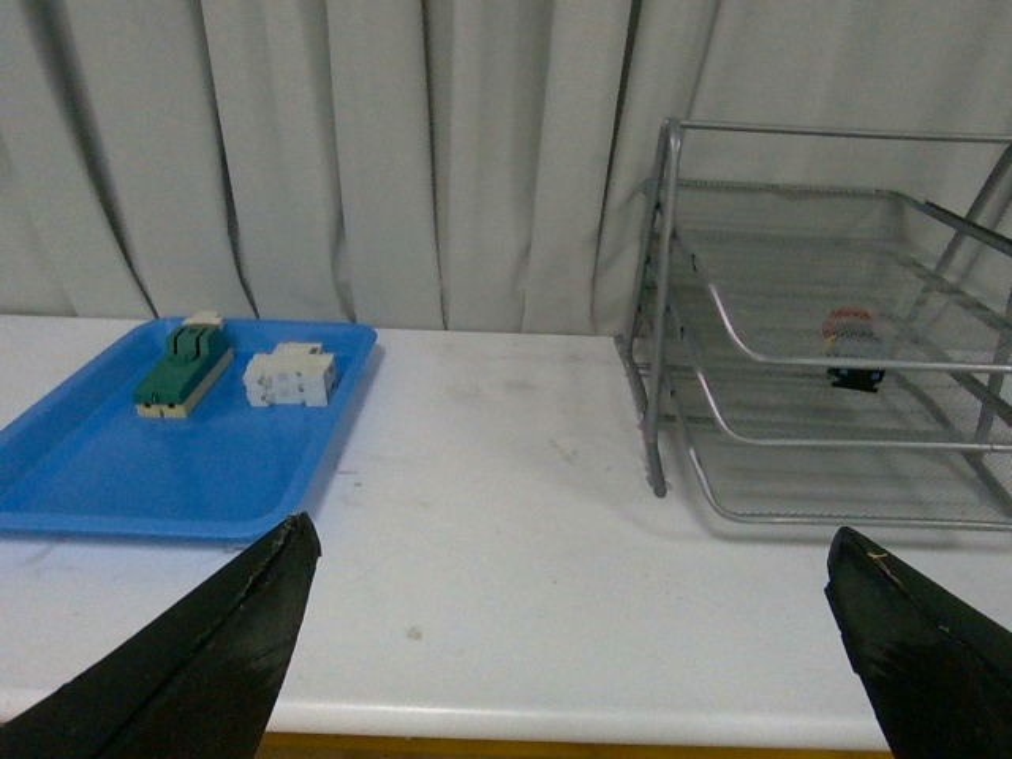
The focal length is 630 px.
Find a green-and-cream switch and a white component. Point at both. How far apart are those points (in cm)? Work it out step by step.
Green-and-cream switch: pixel (179, 364), depth ≈ 61.6 cm
White component: pixel (288, 378), depth ≈ 59.3 cm
Offset across the image ≈ 11.7 cm
Depth offset = 61.6 - 59.3 = 2.3 cm
Distance = √(offset across the image² + depth offset²) = √(11.7² + 2.3²) = 11.9 cm
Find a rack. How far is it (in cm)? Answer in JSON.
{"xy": [657, 317], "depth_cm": 51.7}
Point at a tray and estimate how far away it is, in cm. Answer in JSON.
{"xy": [128, 476], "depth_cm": 51.3}
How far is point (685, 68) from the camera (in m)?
0.581
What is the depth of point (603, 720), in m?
0.345
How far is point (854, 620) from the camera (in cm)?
9.1
